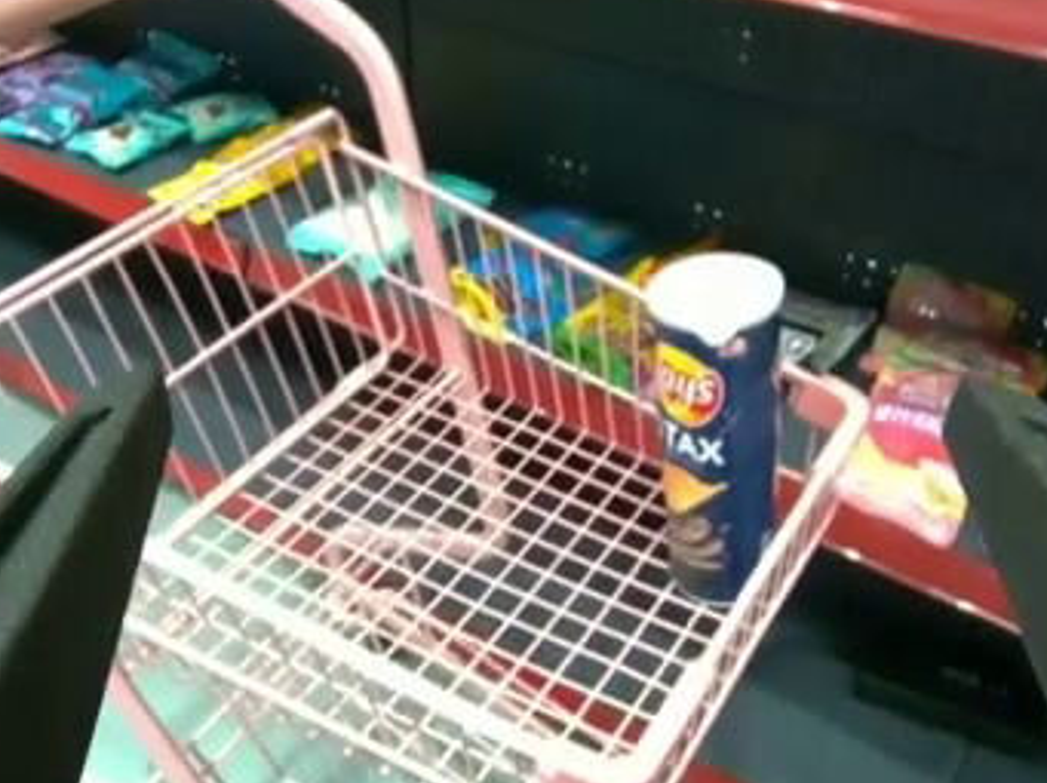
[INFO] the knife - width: not in view
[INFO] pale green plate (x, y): not in frame
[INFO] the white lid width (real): 0.067 meters
